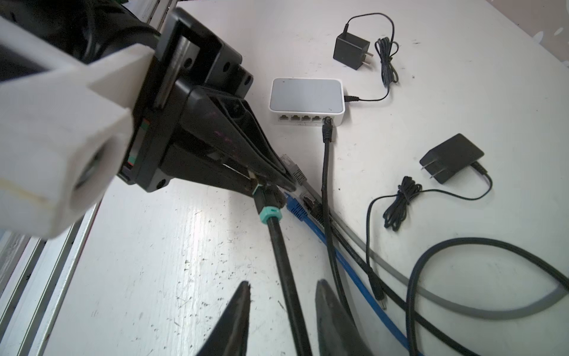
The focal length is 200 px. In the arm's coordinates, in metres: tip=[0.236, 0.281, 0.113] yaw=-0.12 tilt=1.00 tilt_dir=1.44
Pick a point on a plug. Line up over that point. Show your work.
Plug: at (457, 153)
Spot straight below the gripper: (281, 289)
Error right in the image: about 0.200 m
Error up in the image: about 0.129 m
Image right, in the arm's axes = (cos(yaw), sin(yaw)) = (cos(-0.12), sin(-0.12)) = (0.993, -0.120)
Image up, in the arm's axes = (-sin(yaw), cos(yaw)) = (0.120, 0.993)
Move = error right * image right + error up * image up = 0.200 * (0.993, -0.120) + 0.129 * (0.120, 0.993) = (0.214, 0.104) m
Target = tip + move = (0.236, 0.281) + (0.214, 0.104) = (0.450, 0.385) m
Distance to move = sqrt(0.214^2 + 0.104^2) = 0.238 m
Already lined up (within 0.02 m)? 0.238 >= 0.02, so no
